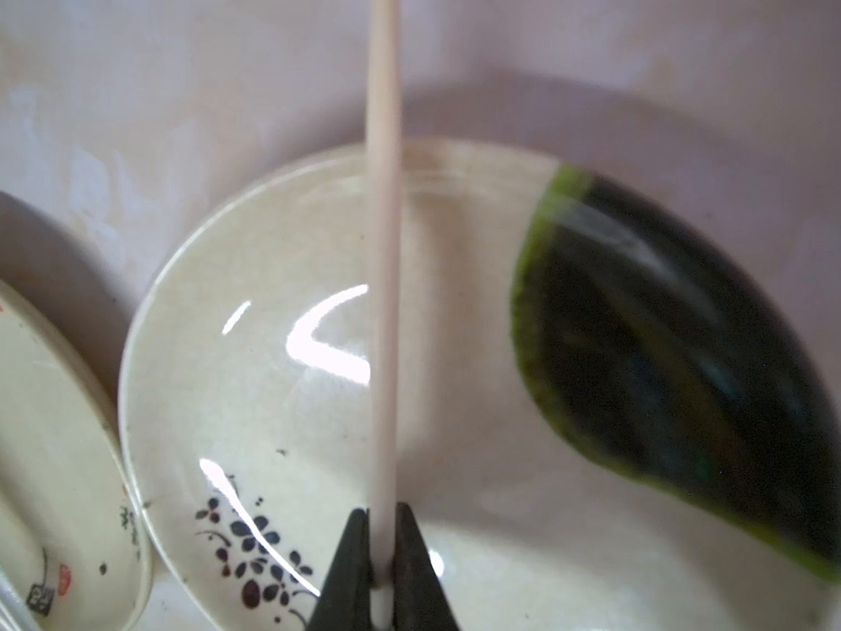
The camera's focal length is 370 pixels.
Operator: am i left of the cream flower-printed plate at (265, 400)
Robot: no
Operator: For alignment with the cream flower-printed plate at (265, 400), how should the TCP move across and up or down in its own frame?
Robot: left 33 millimeters, then up 23 millimeters
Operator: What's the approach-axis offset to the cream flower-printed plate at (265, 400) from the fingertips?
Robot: around 19 millimeters
